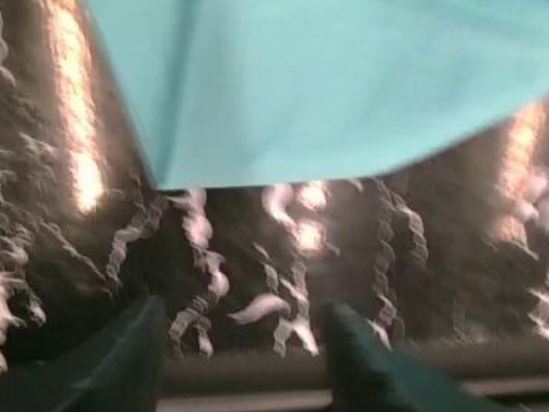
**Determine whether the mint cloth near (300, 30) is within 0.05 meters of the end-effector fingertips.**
No.

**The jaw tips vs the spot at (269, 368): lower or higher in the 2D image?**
Higher.

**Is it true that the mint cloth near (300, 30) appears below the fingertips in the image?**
No.

